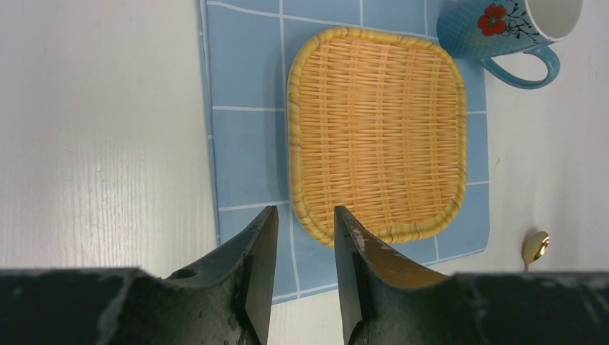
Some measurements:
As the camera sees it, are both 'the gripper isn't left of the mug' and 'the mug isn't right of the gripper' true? No
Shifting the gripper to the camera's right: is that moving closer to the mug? Yes
